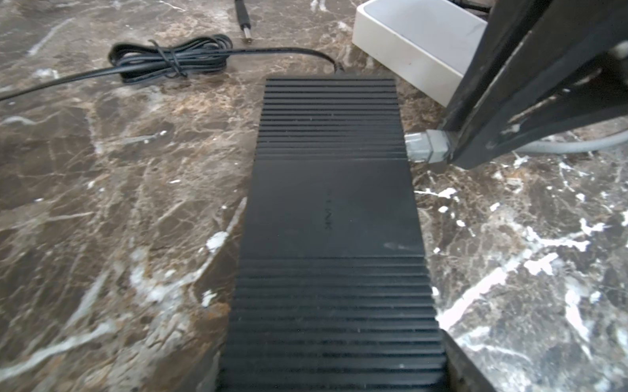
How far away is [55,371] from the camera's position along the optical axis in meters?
0.099

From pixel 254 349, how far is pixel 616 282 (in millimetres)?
169

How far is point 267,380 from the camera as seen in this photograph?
0.245ft

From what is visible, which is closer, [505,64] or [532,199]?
[505,64]

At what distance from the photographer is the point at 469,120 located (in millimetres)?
112

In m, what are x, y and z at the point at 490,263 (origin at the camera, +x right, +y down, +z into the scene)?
(0.085, 0.030, 0.122)

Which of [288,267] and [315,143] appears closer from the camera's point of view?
[288,267]

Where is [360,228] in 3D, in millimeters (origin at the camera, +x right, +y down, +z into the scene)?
(17, 11, 95)

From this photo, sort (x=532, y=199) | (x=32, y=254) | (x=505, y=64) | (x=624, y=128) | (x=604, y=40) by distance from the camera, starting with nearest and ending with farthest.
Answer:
(x=604, y=40), (x=505, y=64), (x=32, y=254), (x=532, y=199), (x=624, y=128)

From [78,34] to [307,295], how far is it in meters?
0.228

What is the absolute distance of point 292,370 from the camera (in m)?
0.076

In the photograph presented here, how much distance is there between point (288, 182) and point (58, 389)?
4.00 inches

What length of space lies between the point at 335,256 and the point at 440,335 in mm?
39

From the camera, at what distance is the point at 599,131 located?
168 millimetres

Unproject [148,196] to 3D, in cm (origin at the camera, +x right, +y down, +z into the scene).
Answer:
(-7.8, 0.0, 13.3)

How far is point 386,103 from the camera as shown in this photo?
12.5cm

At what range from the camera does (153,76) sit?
0.168 m

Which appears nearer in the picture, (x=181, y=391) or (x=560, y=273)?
(x=181, y=391)

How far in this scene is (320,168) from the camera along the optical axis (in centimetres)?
10.8

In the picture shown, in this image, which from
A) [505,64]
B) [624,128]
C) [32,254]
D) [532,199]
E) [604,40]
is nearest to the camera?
[604,40]

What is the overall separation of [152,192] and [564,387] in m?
0.194

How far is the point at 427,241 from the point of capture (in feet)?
0.414

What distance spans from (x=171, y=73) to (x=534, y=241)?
0.738 ft
